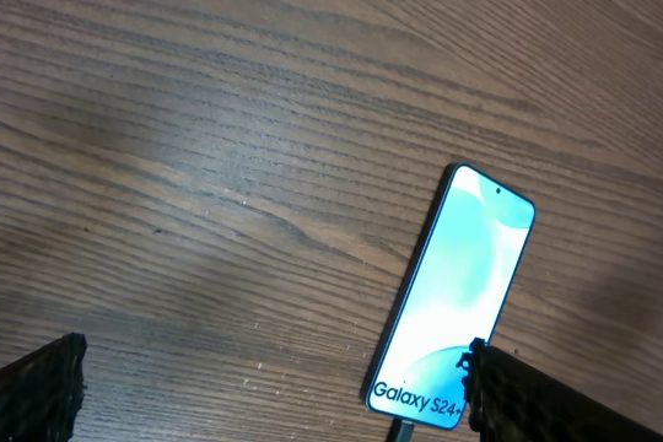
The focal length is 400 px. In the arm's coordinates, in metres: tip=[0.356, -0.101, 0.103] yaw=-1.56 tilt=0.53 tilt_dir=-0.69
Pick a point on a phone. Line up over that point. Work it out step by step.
Phone: at (445, 313)
Where the gripper would land: (200, 276)
Offset right in the image ≈ 0.147 m
Offset up in the image ≈ -0.031 m
Image right, in the arm's axes = (cos(yaw), sin(yaw)) = (cos(-1.56), sin(-1.56)) = (0.011, -1.000)
Image up, in the arm's axes = (-sin(yaw), cos(yaw)) = (1.000, 0.011)
Move = offset right × image right + offset up × image up = 0.147 × (0.011, -1.000) + (-0.031) × (1.000, 0.011) = (-0.029, -0.147) m
New position = tip + move = (0.356, -0.101) + (-0.029, -0.147) = (0.327, -0.248) m
Distance to move = √((-0.029)² + (-0.147)²) = 0.150 m
Lined up already (within 0.02 m)? 0.150 ≥ 0.02, so no
